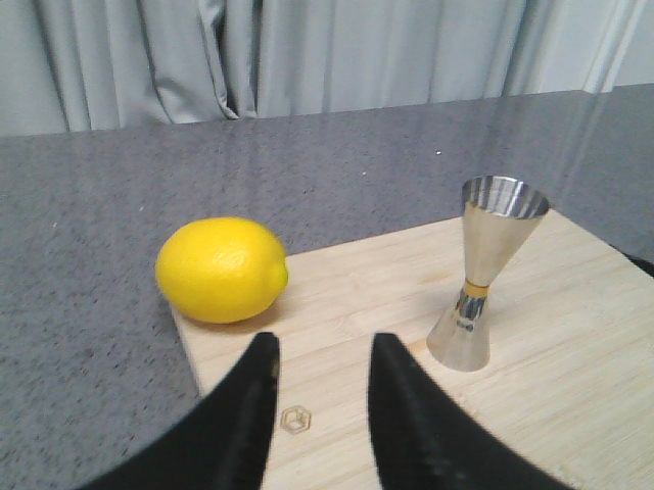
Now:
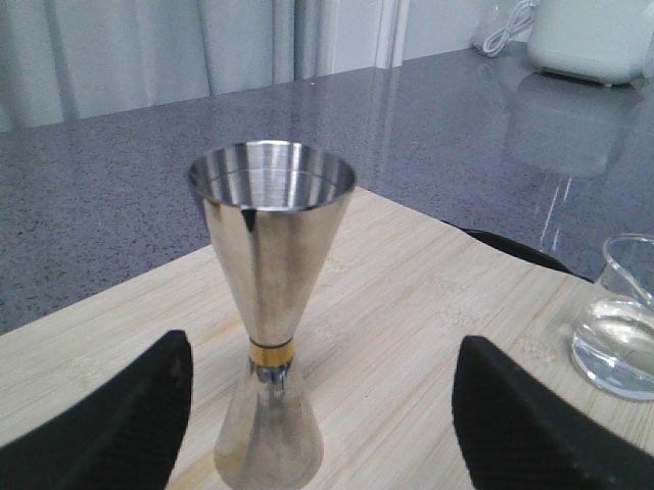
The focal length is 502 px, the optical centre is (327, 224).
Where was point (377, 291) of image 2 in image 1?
[542, 281]
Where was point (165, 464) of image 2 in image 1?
on the gripper
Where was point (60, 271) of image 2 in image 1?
[330, 221]
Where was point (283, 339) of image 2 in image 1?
[486, 283]
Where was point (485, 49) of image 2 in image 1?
out of view
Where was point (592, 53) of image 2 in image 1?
out of view
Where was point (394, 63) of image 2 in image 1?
[604, 89]
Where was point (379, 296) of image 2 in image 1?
[543, 285]
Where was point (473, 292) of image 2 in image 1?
[618, 300]
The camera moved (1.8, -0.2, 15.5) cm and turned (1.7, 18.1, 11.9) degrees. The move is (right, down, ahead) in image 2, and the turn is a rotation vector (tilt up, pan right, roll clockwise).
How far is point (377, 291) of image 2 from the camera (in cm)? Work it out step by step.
In image 1: (542, 281)
Lens distortion: small
Without the rotation = (542, 281) rotated by (-1.7, -18.1, -11.9) degrees = (381, 265)
Parallax in y = 265 - 291 = -26 px
Pixels from centre = 265 - 224 = 41 px
Depth = (focal length * move down - pixels from centre * move ahead) / parallax = (502 * (-0.2) - 41 * 15.5) / (-26) = (-100.4 - 635.5) / (-26) = -735.9 / (-26) = 28.3 cm
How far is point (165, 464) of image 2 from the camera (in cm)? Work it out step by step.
In image 1: it moves with the camera, so can't triangulate
Depth by eye ~ 9.8 cm
